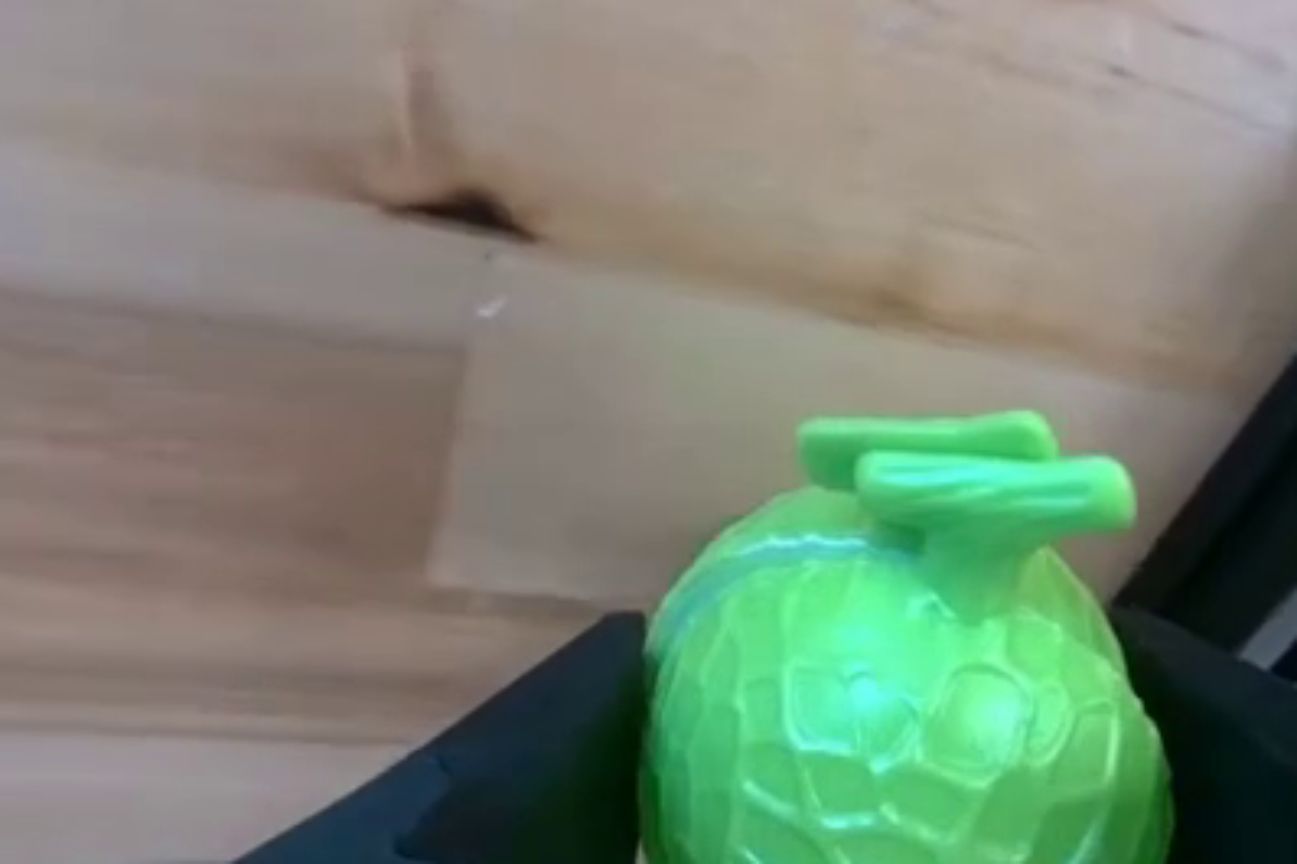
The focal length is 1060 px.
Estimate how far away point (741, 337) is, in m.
0.108
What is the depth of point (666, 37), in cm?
8.9
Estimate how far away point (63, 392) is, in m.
0.102
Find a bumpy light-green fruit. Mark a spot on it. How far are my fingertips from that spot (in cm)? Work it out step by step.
Where the fingertips would meet: at (887, 661), depth ≈ 10.9 cm
Bumpy light-green fruit: at (907, 771), depth ≈ 7.9 cm
Ahead = object depth - fingertip depth = 7.9 - 10.9 = -3.0 cm
Right of the fingertips ≈ -0.1 cm
Down from the fingertips ≈ 0.3 cm
Distance = √(ahead² + right² + down²) = √((-3.0)² + (-0.1)² + 0.3²) = 3.0 cm
